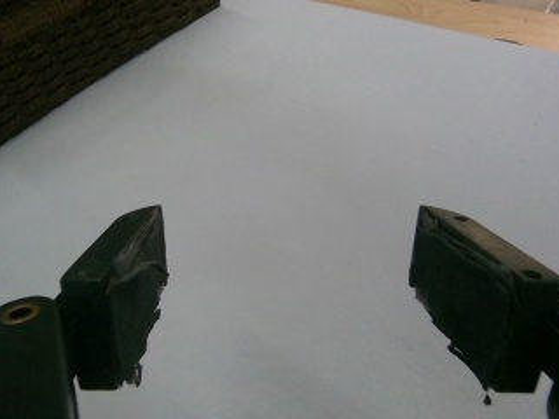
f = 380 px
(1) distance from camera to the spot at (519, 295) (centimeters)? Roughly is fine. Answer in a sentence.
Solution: The spot at (519, 295) is at a depth of 7 cm.
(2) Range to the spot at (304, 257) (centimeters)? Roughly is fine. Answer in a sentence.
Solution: Along the camera's viewing axis, the spot at (304, 257) is 22 cm out.
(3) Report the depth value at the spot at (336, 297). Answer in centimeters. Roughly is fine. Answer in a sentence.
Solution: In this image, the depth of the spot at (336, 297) is roughly 21 cm.
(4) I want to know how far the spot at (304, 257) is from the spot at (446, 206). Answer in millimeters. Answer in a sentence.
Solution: The distance of the spot at (304, 257) from the spot at (446, 206) is about 92 mm.
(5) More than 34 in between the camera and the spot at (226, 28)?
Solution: no
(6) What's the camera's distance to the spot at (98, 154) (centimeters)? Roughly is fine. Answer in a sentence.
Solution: Along the camera's viewing axis, the spot at (98, 154) is 29 cm out.
